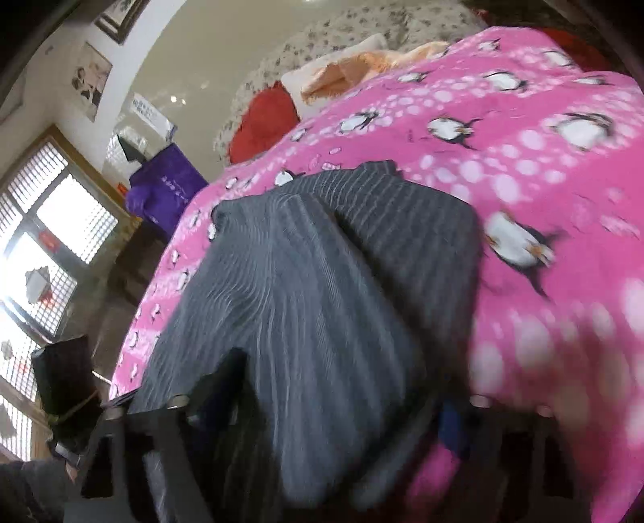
Estimate the distance between the camera and the red cushion at (264, 121). I need it in inches. Reply in plain English.
30.2 inches from the camera.
Estimate the distance between the camera and the spot at pixel (147, 243). I need it in inches. Reply in plain English.
66.0 inches from the camera.
Estimate the distance between the camera and the spot at pixel (472, 390). I need it in inches. Reply in plain English.
3.3 inches from the camera.
Estimate the distance between the camera and the spot at pixel (338, 361). I need it in inches. Reply in plain English.
3.4 inches from the camera.
Estimate the distance between the camera and the spot at pixel (473, 131). I need it in inches. Reply in plain English.
6.0 inches from the camera.
